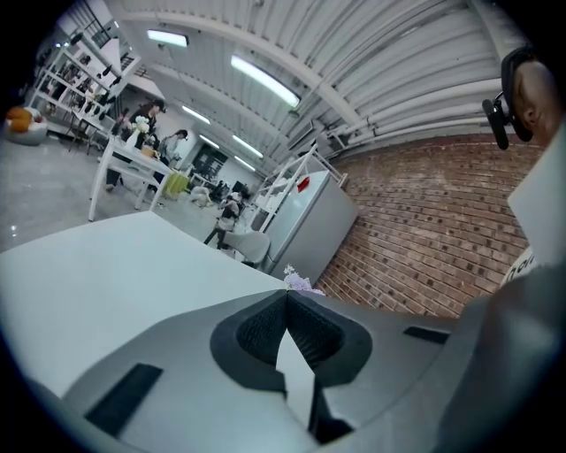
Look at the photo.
From where this photo was taken, how far away is pixel <298, 212>? Maybe 108 centimeters.
Tell me the distance from the camera to pixel <185, 161>. Depth: 380 centimeters.
Pixel <336, 255> vs pixel <257, 264>: how much deeper into the scene is the first? Close to 33 centimeters.
how far away is pixel <229, 149> from the camera in this shot Maybe 392 centimeters.
